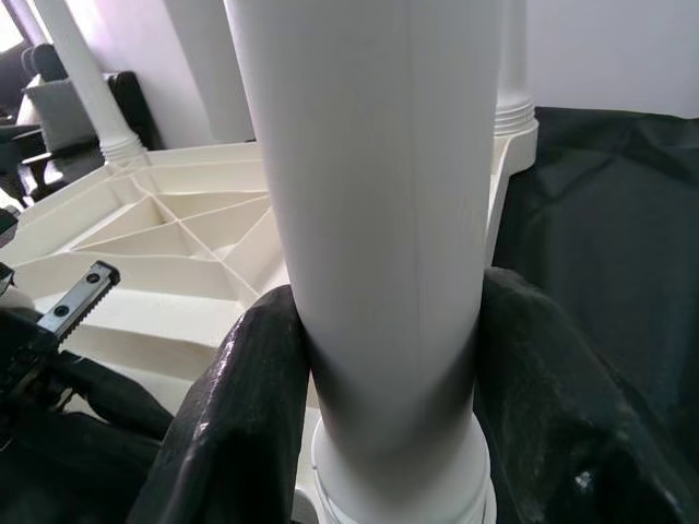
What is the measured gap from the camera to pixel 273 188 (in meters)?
0.069

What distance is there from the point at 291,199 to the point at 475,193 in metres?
0.028

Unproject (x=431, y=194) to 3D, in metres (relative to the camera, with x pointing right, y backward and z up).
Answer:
(0.011, -0.062, 0.009)

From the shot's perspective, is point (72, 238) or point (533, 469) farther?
point (72, 238)

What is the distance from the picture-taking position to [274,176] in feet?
0.221

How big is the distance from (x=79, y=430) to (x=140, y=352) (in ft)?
0.315

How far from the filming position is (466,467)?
9.0cm

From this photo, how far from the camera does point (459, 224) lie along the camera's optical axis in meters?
0.066

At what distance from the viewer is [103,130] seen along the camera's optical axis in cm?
57.2

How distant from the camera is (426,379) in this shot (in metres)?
0.074

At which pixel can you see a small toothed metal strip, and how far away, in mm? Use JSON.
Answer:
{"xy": [76, 296], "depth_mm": 204}

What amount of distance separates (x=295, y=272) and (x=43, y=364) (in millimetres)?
173

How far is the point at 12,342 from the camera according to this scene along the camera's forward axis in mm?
181

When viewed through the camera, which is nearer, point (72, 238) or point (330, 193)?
point (330, 193)

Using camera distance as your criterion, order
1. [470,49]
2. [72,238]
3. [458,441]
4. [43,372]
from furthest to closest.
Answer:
[72,238], [43,372], [458,441], [470,49]

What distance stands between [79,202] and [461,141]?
1.847 ft

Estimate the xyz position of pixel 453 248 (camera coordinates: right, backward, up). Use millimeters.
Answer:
(16, -66, 1)

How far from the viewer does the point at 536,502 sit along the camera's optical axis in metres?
0.061
